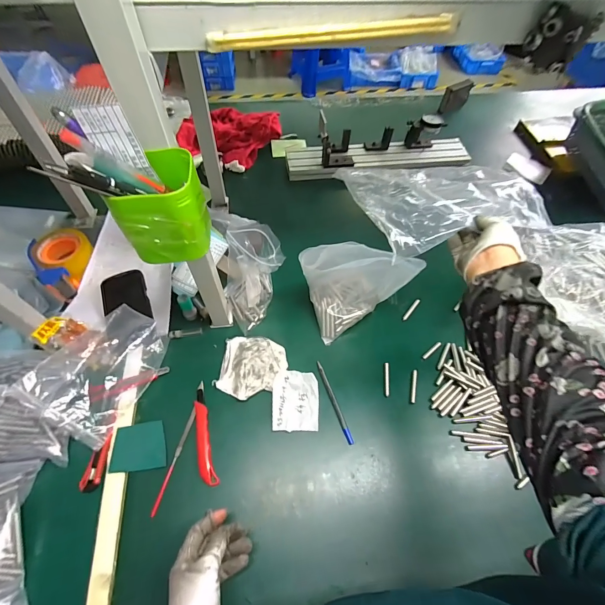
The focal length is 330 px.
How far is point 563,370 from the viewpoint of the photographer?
0.921 ft

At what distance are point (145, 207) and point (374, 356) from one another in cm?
44.1

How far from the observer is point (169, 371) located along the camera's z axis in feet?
1.834

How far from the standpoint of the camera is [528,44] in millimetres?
295

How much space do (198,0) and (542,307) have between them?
40.2 centimetres

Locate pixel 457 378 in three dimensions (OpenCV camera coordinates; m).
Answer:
(0.266, 0.131, 0.562)

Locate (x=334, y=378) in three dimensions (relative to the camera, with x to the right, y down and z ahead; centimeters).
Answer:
(5.4, 13.1, 56.0)

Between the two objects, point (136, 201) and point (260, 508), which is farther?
point (260, 508)

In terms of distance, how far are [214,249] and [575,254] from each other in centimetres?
70.2

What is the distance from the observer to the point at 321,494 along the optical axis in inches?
18.48

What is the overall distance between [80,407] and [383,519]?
467mm

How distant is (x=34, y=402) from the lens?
1.539ft

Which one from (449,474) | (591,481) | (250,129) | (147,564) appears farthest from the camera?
(250,129)

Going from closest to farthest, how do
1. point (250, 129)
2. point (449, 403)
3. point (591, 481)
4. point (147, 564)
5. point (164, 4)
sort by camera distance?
point (591, 481)
point (164, 4)
point (147, 564)
point (449, 403)
point (250, 129)

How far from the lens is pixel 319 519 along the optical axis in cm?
45.5

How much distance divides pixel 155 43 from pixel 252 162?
64.8 cm

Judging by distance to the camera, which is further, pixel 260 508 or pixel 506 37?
pixel 260 508

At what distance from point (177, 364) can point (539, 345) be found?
1.688 feet

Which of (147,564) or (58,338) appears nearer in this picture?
(147,564)

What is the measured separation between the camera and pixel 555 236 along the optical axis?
2.204ft

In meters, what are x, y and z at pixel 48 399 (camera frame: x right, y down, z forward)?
(-0.379, 0.145, 0.486)

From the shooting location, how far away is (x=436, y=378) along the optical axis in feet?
1.854

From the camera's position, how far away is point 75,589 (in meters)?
0.464
